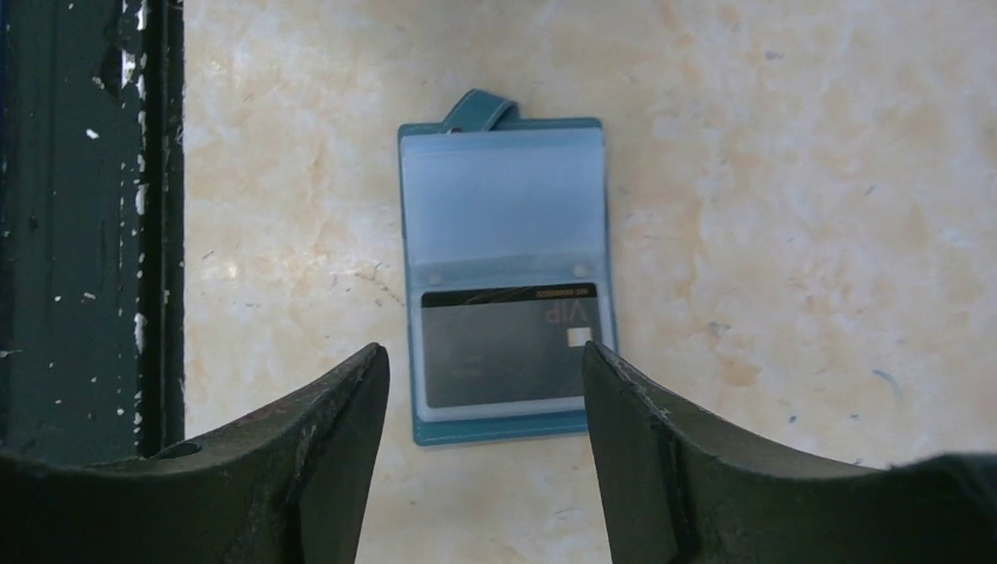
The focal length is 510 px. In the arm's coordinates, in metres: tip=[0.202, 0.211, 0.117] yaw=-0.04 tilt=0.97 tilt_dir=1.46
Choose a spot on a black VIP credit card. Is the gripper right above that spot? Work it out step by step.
Black VIP credit card: pixel (507, 335)
Spot straight below the gripper: (467, 347)
Gap right in the image ~ 0.019 m
Gap up in the image ~ 0.006 m
Image right, in the arm's axes = (cos(yaw), sin(yaw)) = (cos(-0.04), sin(-0.04)) = (0.999, -0.040)
Image up, in the arm's axes = (-sin(yaw), cos(yaw)) = (0.040, 0.999)
Move = gap right * image right + gap up * image up = 0.019 * (0.999, -0.040) + 0.006 * (0.040, 0.999) = (0.019, 0.005) m
Goal = tip + move = (0.202, 0.211) + (0.019, 0.005) = (0.221, 0.216) m
Distance to move = sqrt(0.019**2 + 0.005**2) = 0.01965 m
Lined up (within 0.02 m)? 0.01965 < 0.02, so yes
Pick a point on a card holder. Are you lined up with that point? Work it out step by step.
Card holder: pixel (503, 173)
Spot straight below the gripper: (467, 347)
Gap right in the image ~ 0.015 m
Gap up in the image ~ 0.081 m
Image right, in the arm's axes = (cos(yaw), sin(yaw)) = (cos(-0.04), sin(-0.04)) = (0.999, -0.040)
Image up, in the arm's axes = (-sin(yaw), cos(yaw)) = (0.040, 0.999)
Move = gap right * image right + gap up * image up = 0.015 * (0.999, -0.040) + 0.081 * (0.040, 0.999) = (0.018, 0.080) m
Goal = tip + move = (0.202, 0.211) + (0.018, 0.080) = (0.220, 0.291) m
Distance to move = sqrt(0.018**2 + 0.080**2) = 0.082 m
Lined up (within 0.02 m)? 0.082 >= 0.02, so no
